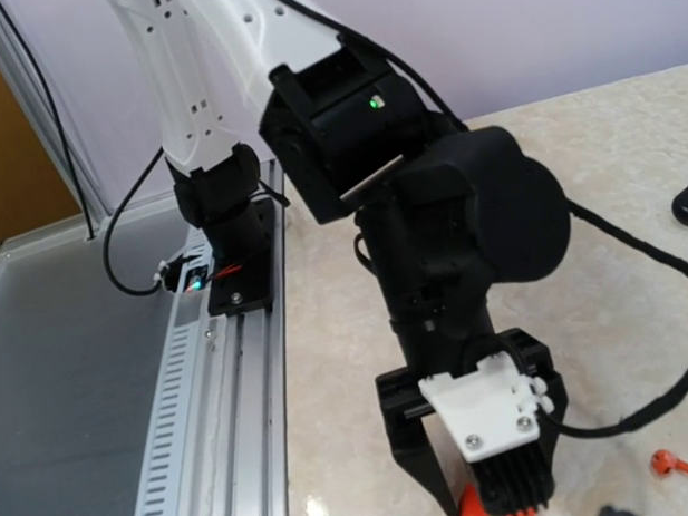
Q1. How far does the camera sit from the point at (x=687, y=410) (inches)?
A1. 14.2 inches

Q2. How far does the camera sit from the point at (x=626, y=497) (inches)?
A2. 13.0 inches

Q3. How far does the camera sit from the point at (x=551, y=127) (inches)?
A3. 27.2 inches

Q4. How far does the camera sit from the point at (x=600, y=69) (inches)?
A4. 31.0 inches

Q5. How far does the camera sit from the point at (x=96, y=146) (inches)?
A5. 31.1 inches

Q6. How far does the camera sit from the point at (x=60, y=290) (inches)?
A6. 28.0 inches

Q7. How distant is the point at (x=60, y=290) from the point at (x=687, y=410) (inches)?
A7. 28.3 inches

